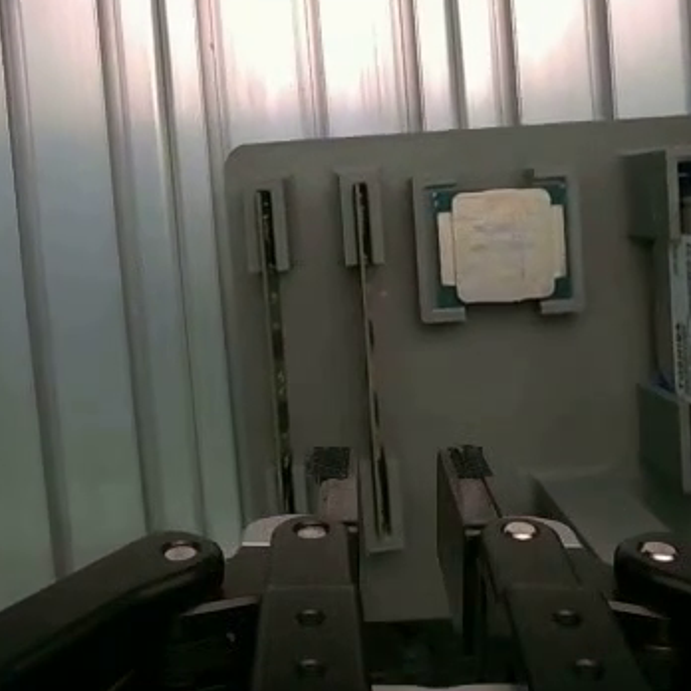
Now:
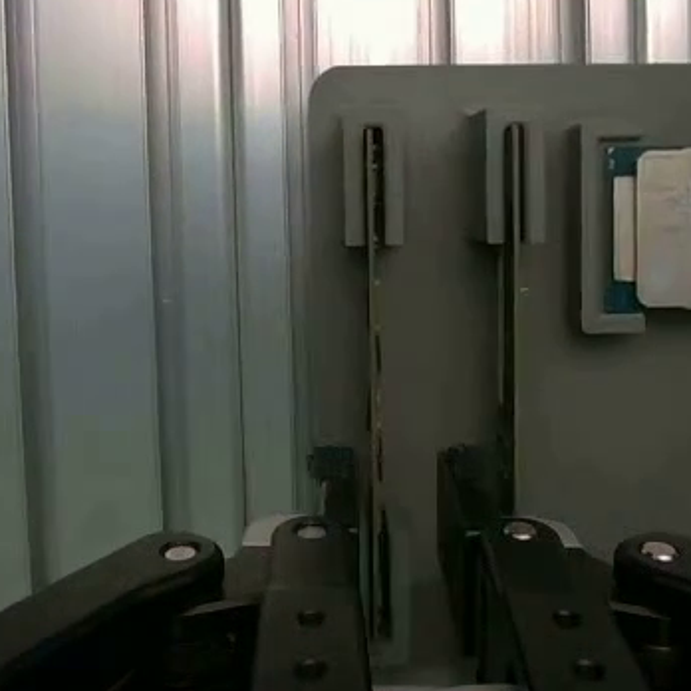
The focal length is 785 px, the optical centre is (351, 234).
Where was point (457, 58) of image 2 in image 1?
[329, 127]
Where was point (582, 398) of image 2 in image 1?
[429, 367]
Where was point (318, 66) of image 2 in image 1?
[231, 139]
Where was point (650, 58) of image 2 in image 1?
[469, 120]
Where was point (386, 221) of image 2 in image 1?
[275, 254]
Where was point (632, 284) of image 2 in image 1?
[454, 288]
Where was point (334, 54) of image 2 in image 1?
[243, 128]
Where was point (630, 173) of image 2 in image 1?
[448, 210]
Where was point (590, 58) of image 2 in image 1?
[425, 125]
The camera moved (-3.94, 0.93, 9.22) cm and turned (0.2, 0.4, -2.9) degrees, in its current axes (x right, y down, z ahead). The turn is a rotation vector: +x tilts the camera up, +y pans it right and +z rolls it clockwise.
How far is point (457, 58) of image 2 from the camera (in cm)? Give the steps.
In image 1: (329, 127)
Lens distortion: small
Without the rotation = (329, 127) rotated by (-0.2, -0.4, 2.9) degrees = (329, 129)
Shift in x = 329 - 457 = -128 px
Pixels from centre = 329 - 351 = -22 px
Depth = (focal length × move right - pixels from centre × move ahead) / shift = (785 × (-3.94) - (-22) × 9.22) / (-128) = (-3092.9 - (-202.84)) / (-128) = -2890.06 / (-128) = 22.6 cm
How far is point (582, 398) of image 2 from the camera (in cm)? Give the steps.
In image 1: (429, 367)
Lens distortion: small
Without the rotation = (429, 367) rotated by (-0.2, -0.4, 2.9) degrees = (417, 373)
Shift in x = 417 - 582 = -165 px
Pixels from centre = 417 - 351 = 66 px
Depth = (focal length × move right - pixels from centre × move ahead) / shift = (785 × (-3.94) - 66 × 9.22) / (-165) = (-3092.9 - 608.52) / (-165) = -3701.42 / (-165) = 22.4 cm
